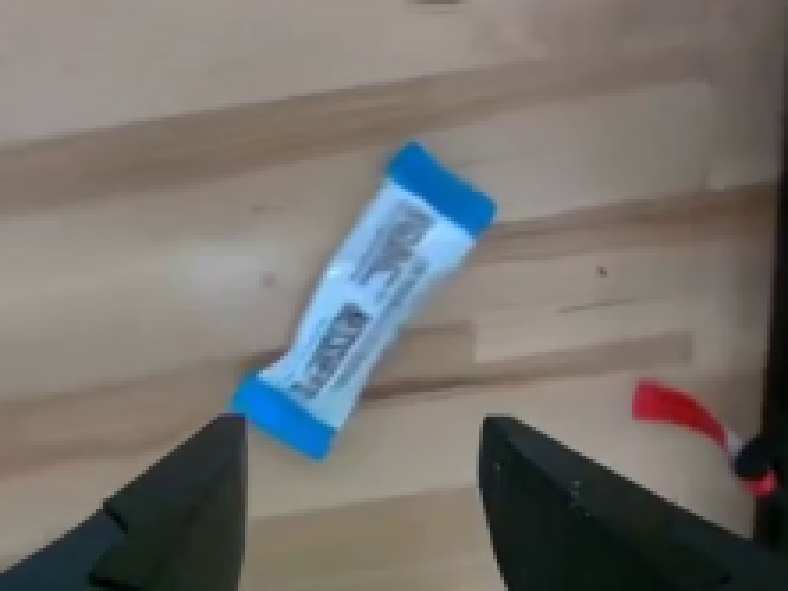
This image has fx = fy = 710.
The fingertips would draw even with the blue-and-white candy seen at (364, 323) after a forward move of 9.7 cm.
